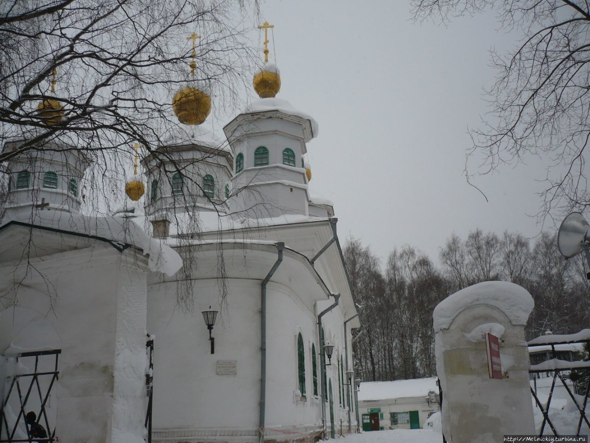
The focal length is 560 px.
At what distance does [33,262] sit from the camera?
22.5ft

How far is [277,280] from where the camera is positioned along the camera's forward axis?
12.3 m

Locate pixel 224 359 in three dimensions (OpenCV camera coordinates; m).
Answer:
(-1.40, 2.75, 11.20)

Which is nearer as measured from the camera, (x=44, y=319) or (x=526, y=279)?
(x=44, y=319)

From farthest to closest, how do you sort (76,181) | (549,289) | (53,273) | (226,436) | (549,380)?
(549,289) > (549,380) > (226,436) > (53,273) > (76,181)

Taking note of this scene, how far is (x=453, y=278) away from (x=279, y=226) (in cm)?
2943

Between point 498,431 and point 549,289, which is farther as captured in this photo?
point 549,289

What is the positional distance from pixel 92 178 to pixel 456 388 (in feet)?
17.2

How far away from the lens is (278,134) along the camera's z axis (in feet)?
61.1

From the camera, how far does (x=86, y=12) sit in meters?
5.44

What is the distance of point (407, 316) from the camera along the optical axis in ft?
143

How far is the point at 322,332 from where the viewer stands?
55.0 feet

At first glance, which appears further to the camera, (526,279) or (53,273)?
(526,279)

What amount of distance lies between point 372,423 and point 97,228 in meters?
32.2

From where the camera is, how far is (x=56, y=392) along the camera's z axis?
20.8ft

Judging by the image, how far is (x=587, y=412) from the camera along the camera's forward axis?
7.21 meters

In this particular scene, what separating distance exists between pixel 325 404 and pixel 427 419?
56.7ft

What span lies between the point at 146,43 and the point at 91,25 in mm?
522

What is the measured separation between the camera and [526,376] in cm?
708

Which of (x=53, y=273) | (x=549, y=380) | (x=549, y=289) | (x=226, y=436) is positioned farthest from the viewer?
(x=549, y=289)

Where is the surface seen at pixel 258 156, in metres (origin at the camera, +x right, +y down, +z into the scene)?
(-1.19, -2.13, 18.48)

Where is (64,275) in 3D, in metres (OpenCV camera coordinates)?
(-2.76, 0.65, 6.72)

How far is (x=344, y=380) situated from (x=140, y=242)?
17.8m
